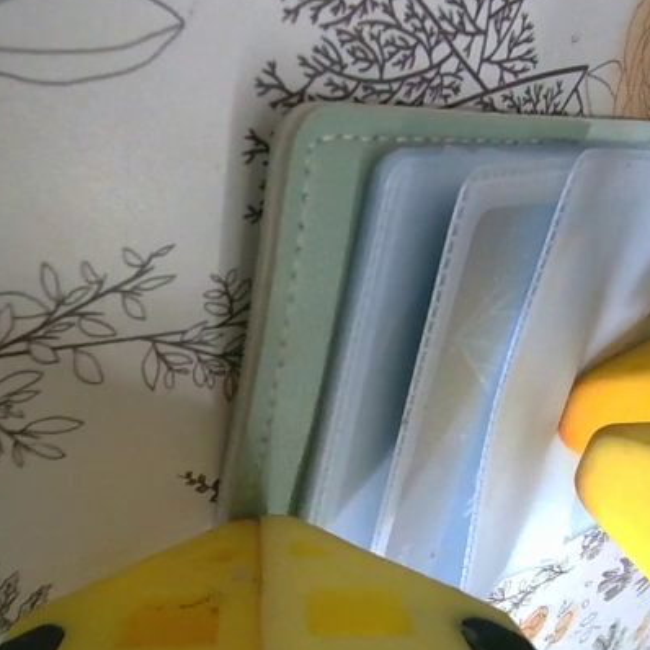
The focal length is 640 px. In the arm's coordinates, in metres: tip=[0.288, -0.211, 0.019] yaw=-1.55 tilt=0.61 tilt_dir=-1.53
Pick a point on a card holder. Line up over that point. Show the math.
Card holder: pixel (508, 201)
Where the gripper would land: (244, 531)
Gap right in the picture ≈ 0.044 m
Gap up in the picture ≈ 0.046 m
Picture right, in the arm's axes = (cos(yaw), sin(yaw)) = (cos(-1.55), sin(-1.55)) = (0.021, -1.000)
Picture up, in the arm's axes = (-sin(yaw), cos(yaw)) = (1.000, 0.021)
Move = gap right * picture right + gap up * picture up = 0.044 * (0.021, -1.000) + 0.046 * (1.000, 0.021) = (0.047, -0.043) m
New position = tip + move = (0.288, -0.211) + (0.047, -0.043) = (0.335, -0.254) m
Length of the move = sqrt(0.047^2 + (-0.043)^2) = 0.064 m
Lined up before the move (within 0.02 m)? 0.064 >= 0.02, so no
